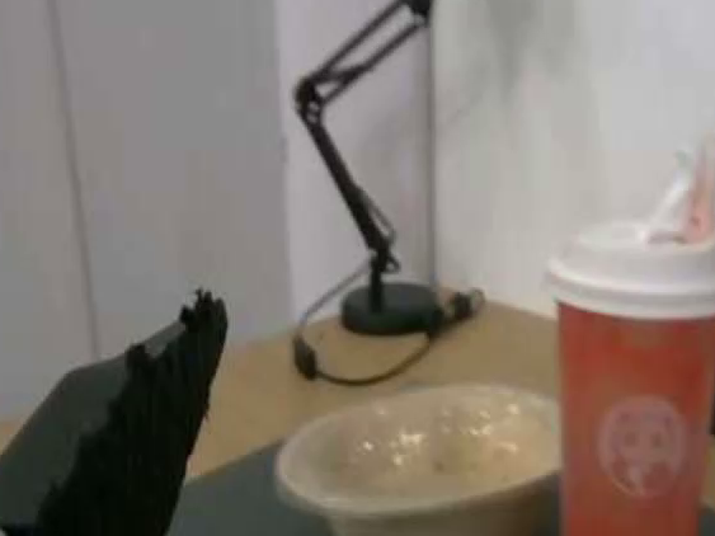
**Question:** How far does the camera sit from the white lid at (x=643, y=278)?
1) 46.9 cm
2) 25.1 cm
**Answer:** 2

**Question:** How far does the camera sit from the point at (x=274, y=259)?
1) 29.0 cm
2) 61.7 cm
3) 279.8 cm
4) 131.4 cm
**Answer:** 4

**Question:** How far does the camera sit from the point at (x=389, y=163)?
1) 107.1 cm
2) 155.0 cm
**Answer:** 1

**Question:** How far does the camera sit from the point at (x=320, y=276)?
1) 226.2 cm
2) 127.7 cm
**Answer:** 2

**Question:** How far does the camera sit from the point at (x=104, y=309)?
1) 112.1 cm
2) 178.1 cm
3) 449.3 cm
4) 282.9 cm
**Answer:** 1

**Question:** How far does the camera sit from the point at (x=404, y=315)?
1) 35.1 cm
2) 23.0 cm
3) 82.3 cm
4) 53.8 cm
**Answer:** 3

